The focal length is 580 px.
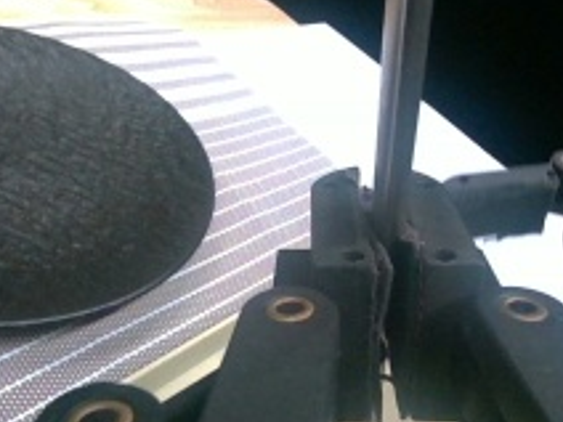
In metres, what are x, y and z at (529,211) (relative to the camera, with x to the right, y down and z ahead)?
(0.079, 0.000, 0.177)

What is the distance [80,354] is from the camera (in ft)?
0.807

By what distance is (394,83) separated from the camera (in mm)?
78

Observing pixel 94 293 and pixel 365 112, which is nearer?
pixel 94 293

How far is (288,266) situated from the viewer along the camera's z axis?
88 millimetres

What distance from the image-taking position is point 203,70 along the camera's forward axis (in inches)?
17.71

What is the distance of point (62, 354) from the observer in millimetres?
243

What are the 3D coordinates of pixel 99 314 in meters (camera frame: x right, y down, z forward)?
(-0.080, 0.046, 0.262)

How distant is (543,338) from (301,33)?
0.554m

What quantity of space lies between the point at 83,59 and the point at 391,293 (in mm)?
319

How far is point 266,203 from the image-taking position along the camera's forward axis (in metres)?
0.366

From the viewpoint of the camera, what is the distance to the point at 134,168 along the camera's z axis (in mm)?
321

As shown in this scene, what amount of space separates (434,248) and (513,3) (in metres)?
1.212

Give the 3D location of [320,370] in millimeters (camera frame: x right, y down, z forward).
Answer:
(4, 17, 62)

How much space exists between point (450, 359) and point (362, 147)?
395mm

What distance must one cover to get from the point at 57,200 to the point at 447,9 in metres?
1.124

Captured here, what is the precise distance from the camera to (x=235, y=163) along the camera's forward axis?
381mm

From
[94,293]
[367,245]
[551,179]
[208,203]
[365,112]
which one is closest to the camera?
[367,245]

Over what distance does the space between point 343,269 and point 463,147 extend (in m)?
0.496

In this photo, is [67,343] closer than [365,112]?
Yes

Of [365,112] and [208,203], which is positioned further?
[365,112]

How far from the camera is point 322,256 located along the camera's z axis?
0.269ft

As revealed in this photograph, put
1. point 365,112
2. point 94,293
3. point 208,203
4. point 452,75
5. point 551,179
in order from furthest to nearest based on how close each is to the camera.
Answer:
1. point 452,75
2. point 365,112
3. point 208,203
4. point 94,293
5. point 551,179
